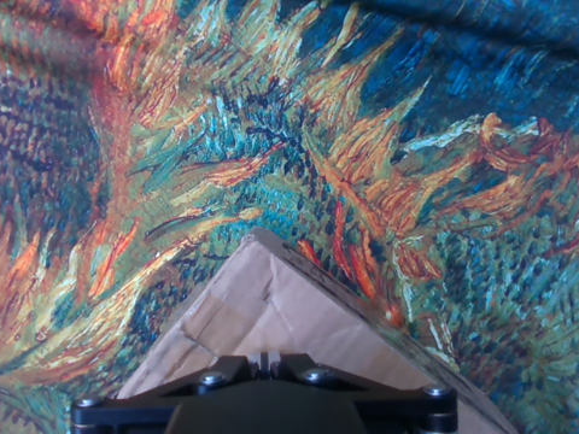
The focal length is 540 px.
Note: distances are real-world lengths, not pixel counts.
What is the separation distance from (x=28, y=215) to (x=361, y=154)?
9.56 inches

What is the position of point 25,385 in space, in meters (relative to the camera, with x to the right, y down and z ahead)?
(-0.192, 0.122, 0.394)

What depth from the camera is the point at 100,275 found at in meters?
0.39

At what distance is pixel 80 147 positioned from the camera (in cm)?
38.6

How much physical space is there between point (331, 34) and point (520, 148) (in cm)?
15.7

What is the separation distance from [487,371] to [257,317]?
22.7 cm

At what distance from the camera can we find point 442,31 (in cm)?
38.1

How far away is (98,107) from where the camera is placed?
384 mm

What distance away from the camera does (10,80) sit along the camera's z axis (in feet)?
1.25

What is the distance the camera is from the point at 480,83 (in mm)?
389

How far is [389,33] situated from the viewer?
386 millimetres

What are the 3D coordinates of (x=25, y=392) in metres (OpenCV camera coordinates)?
(-0.192, 0.128, 0.394)

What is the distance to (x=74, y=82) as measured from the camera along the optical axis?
0.38 m

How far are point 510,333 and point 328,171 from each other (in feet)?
0.57

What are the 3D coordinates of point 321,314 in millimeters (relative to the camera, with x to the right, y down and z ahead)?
(15, 45, 252)

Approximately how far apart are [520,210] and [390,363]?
200 millimetres

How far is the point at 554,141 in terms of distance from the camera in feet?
1.29

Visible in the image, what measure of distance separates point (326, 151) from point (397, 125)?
5.4 centimetres
